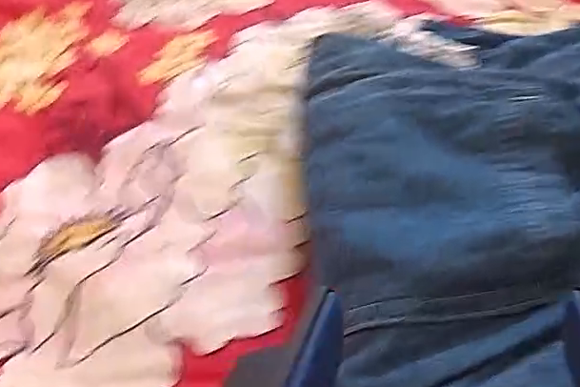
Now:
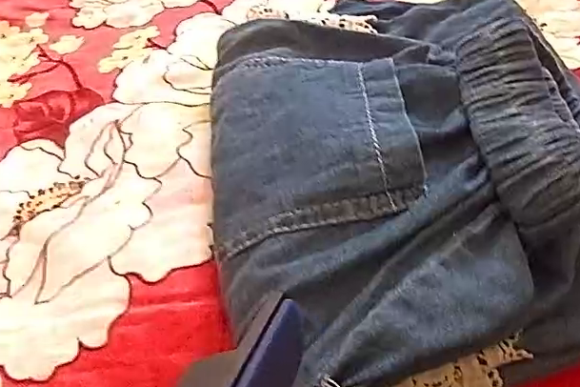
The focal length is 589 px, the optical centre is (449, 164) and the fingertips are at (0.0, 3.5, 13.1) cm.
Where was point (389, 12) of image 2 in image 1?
[484, 43]
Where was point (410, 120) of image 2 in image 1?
[557, 178]
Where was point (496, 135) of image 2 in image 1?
out of view
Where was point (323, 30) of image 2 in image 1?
[428, 59]
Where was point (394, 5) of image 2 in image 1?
[484, 34]
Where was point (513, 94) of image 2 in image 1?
out of view
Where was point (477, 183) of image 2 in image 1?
out of view
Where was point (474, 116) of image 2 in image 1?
out of view
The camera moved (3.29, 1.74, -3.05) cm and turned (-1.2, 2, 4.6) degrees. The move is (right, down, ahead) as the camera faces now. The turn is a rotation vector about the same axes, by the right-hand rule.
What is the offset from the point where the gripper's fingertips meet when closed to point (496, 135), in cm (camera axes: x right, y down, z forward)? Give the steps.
Match in image 1: out of view, so can't triangulate
Estimated depth: about 20.4 cm
Right of the camera = (x - centre x) * depth / focal length = (496 - 449) * 20.4 / 589 = 1.6 cm
Down from the camera = (y - centre y) * depth / focal length = (135 - 164) * 20.4 / 589 = -1.0 cm
Offset = (right, down, depth) - fingertips = (1.6, -1.0, 20.4) - (0.0, 3.5, 13.1) = (1.6, -4.5, 7.3) cm
Is that point where the fingertips would close? no
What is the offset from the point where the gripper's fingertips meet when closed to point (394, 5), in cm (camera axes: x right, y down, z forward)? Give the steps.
Match in image 1: (484, 34)
Lens distortion: small
Without the rotation = (484, 34) rotated by (1.2, -2, -4.6) degrees = (452, 20)
Disparity in x = 452 - 394 = 58 px
Pixels from centre = 452 - 449 = 3 px
Depth = (focal length * move right - pixels from centre * move ahead) / disparity = (589 * 3.29 - 3 * (-3.05)) / 58 = (1937.81 - (-9.15)) / 58 = 1946.96 / 58 = 33.6 cm
Right of the camera: about -3.2 cm
Down from the camera: about -9.4 cm
Offset = (right, down, depth) - fingertips = (-3.2, -9.4, 33.6) - (0.0, 3.5, 13.1) = (-3.2, -12.9, 20.5) cm
Is that point where the fingertips would close? no
